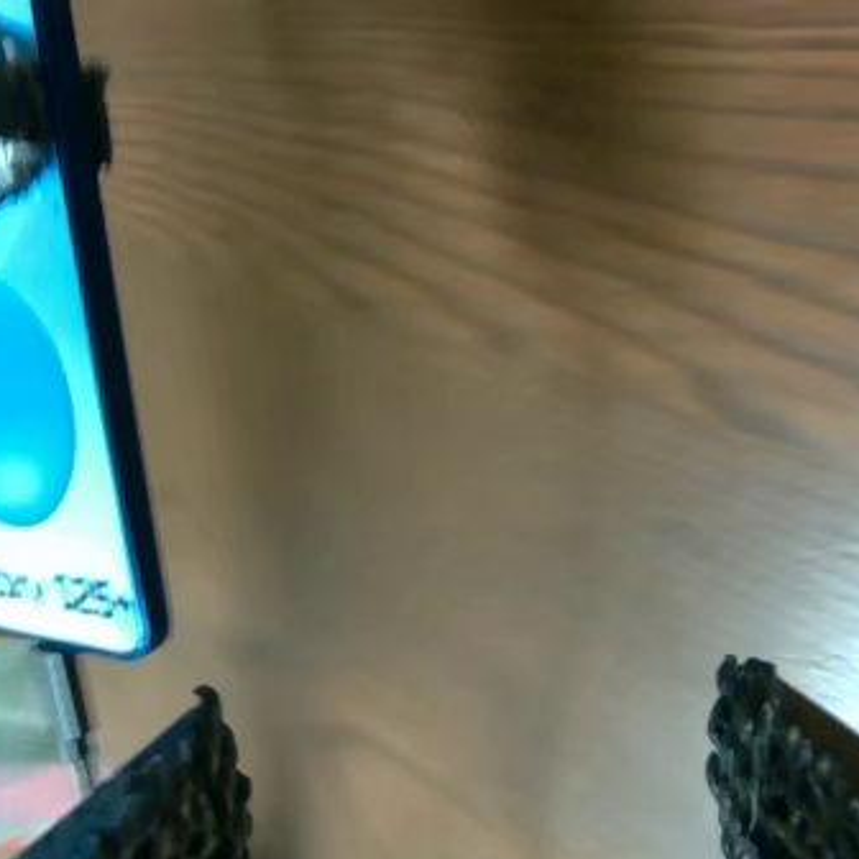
Operator: State the lateral offset of the phone with respect to the gripper tips.
Robot: left by 89 millimetres
Operator: what's the forward distance to the phone from the fingertips along the gripper's axis
Robot: 86 millimetres
Operator: Give the up/down error between the gripper's forward axis and the phone, measured in the wrist camera view.
Robot: up by 27 millimetres
